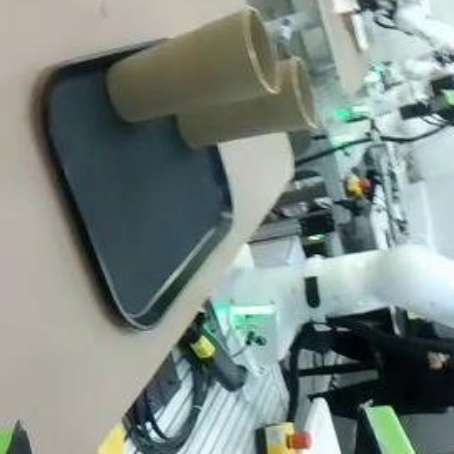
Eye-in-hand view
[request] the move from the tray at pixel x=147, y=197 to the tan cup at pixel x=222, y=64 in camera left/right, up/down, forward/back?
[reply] Right by 7.5 cm / up by 11.6 cm / back by 10.0 cm
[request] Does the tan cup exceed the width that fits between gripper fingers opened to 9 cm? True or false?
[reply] False
